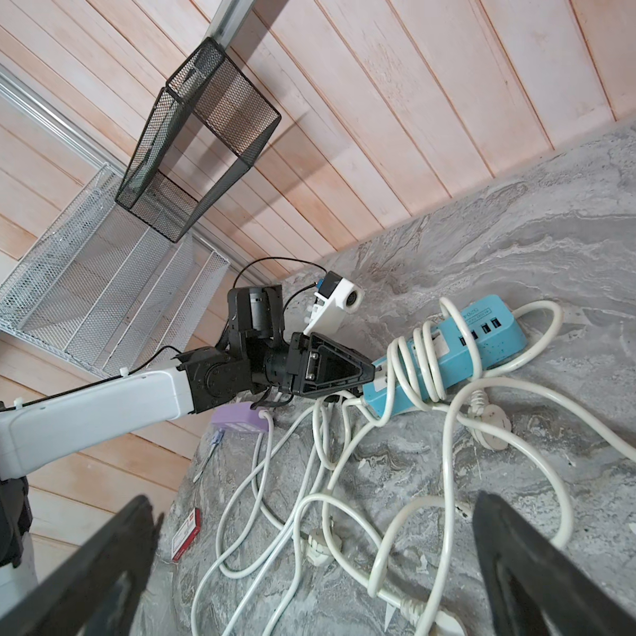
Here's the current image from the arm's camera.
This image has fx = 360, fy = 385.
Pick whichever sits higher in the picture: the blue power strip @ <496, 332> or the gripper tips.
the blue power strip @ <496, 332>
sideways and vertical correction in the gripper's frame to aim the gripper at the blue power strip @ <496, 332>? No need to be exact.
16 centimeters to the right / 7 centimeters down
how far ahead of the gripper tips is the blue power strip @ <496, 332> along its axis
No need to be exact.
22 centimeters
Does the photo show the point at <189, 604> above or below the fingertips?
below
